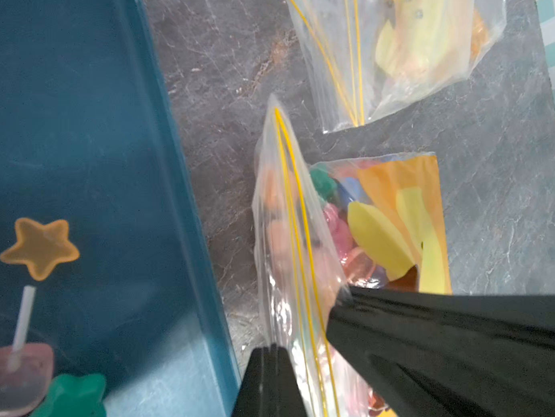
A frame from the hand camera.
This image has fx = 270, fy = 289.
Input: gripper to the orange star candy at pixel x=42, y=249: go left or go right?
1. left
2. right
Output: 1.
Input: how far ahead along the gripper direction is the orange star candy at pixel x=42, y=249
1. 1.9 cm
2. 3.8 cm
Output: 1.
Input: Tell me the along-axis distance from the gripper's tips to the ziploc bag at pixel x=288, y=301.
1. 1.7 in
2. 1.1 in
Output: 2.
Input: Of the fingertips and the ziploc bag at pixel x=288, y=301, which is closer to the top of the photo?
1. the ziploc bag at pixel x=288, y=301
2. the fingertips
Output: 1.
